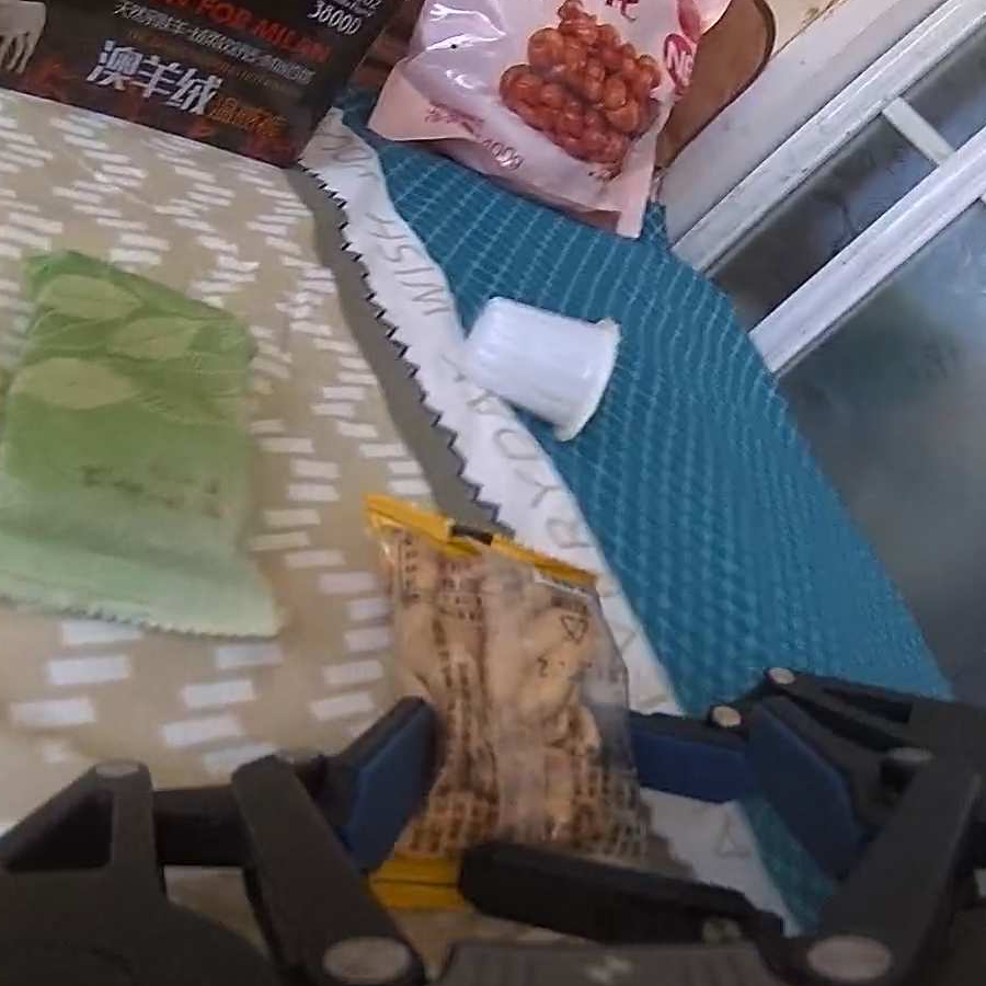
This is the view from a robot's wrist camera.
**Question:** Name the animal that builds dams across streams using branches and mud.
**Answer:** The beaver

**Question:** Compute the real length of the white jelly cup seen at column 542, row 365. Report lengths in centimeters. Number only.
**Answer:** 5.1

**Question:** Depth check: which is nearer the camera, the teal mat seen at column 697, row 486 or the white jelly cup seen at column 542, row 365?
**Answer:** white jelly cup

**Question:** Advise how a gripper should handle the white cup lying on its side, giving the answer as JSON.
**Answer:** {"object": "white cup", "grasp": "close the jaws across the sides of the cup's body", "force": "gentle", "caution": "avoid squeezing hard, as the thin wall could dent, and keep it from rolling"}

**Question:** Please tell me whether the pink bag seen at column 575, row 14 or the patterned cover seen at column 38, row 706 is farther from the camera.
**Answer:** pink bag

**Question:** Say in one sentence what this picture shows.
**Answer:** A black gripper with blue pads is positioned around a small clear snack packet on a patterned cloth, with other packages and a white cup nearby.

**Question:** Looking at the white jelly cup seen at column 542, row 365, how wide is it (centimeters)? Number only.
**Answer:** 3.6

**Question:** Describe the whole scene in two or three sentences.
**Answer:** A gripper reaches over a surface covered partly by a beige cloth with white dashes and partly by a textured teal material, with a white lettered strip between them. A green packet lies on the left, a white cup rests on its side near the middle, and a clear packet with yellow ends sits between the jaws. A dark package and a pink bag are at the top, and a white-framed window or door is on the right.

